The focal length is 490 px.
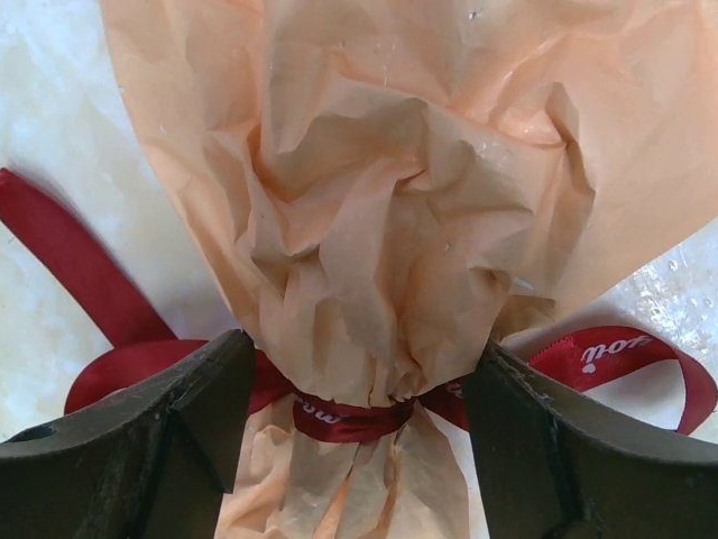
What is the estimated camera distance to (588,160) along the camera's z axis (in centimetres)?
10.0

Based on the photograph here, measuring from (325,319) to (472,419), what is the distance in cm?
5.1

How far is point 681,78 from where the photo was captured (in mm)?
100

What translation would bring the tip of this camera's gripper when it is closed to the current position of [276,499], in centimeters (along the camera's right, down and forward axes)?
(-2.3, 5.0, 0.1)

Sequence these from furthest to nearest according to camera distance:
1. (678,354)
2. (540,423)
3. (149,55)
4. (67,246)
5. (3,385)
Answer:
(3,385) → (67,246) → (678,354) → (149,55) → (540,423)

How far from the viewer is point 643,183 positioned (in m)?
0.10

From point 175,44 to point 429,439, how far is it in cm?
13.0

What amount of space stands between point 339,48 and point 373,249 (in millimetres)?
44

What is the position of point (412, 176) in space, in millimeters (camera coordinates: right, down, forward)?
(12, -20, 107)

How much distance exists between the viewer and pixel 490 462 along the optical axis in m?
0.11

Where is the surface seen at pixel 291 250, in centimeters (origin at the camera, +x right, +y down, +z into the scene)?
(-1.6, -0.4, 11.2)

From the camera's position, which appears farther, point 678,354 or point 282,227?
point 678,354

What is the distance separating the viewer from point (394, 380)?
12.1cm

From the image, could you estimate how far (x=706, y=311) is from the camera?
0.15 metres

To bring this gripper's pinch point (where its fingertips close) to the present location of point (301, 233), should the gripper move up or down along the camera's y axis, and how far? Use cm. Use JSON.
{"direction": "up", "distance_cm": 3.0}

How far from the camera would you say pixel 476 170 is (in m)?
0.10

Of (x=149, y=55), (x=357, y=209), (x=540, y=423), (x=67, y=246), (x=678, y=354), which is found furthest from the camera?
(x=67, y=246)

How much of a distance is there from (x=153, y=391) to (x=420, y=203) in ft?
0.22

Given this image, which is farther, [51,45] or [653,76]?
[51,45]

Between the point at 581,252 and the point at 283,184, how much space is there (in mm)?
70

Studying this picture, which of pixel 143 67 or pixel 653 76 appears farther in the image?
pixel 143 67

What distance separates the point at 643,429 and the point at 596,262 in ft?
0.14

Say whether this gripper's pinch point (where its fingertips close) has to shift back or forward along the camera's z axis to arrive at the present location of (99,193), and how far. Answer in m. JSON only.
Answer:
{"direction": "forward", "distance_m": 0.029}

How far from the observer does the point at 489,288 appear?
0.11 metres

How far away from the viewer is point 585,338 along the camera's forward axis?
157 mm

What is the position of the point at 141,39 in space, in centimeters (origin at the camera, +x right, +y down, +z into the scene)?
(-5.6, -6.0, 12.6)

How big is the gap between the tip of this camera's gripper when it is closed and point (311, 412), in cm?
2.6
